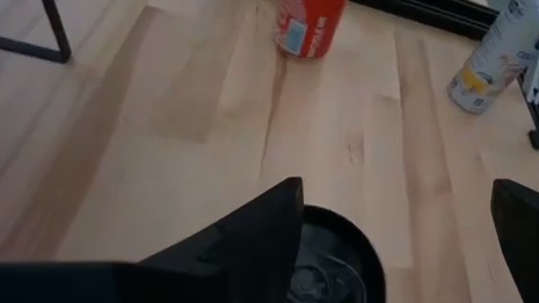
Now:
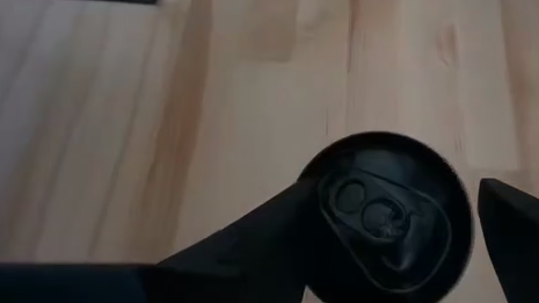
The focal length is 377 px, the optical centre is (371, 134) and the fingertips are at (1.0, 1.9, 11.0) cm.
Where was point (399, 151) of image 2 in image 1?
[321, 226]
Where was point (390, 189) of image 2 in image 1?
[319, 254]
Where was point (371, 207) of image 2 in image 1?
[299, 271]
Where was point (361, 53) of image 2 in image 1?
[276, 145]
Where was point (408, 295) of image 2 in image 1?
out of view
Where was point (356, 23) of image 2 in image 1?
[274, 118]
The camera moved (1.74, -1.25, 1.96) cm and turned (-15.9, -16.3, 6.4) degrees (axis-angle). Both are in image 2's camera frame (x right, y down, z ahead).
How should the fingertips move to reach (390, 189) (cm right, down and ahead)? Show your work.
Same point in image 1: (319, 254)
Lens distortion: small
With the camera's turn undone = (319, 254) rotated by (15.9, 16.3, -6.4) degrees = (435, 144)
Parallax in x = 435 − 390 = 45 px
Pixels from centre = 435 − 371 = 64 px
Depth = (focal length × move right − pixels from centre × move ahead) / parallax = (377 × 1.74 − 64 × 1.96) / 45 = (655.98 − 125.44) / 45 = 530.54 / 45 = 11.8 cm
Right of the camera = (x − centre x) × depth / focal length = (390 − 371) × 11.8 / 377 = 0.6 cm
Down from the camera = (y − centre y) × depth / focal length = (189 − 134) × 11.8 / 377 = 1.7 cm
Offset = (right, down, depth) − fingertips = (0.6, 1.7, 11.8) − (1.0, 1.9, 11.0) = (-0.4, -0.2, 0.8) cm
Between the fingers? maybe
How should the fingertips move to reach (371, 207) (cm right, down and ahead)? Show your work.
Same point in image 1: (299, 271)
Lens distortion: small
With the camera's turn undone = (299, 271) rotated by (15.9, 16.3, -6.4) degrees = (418, 161)
Parallax in x = 418 − 371 = 47 px
Pixels from centre = 418 − 371 = 47 px
Depth = (focal length × move right − pixels from centre × move ahead) / parallax = (377 × 1.74 − 47 × 1.96) / 47 = (655.98 − 92.12) / 47 = 563.86 / 47 = 12.0 cm
Right of the camera = (x − centre x) × depth / focal length = (371 − 371) × 12.0 / 377 = 0.0 cm
Down from the camera = (y − centre y) × depth / focal length = (207 − 134) × 12.0 / 377 = 2.3 cm
Offset = (right, down, depth) − fingertips = (0.0, 2.3, 12.0) − (1.0, 1.9, 11.0) = (-1.0, 0.4, 1.0) cm
Between the fingers? maybe
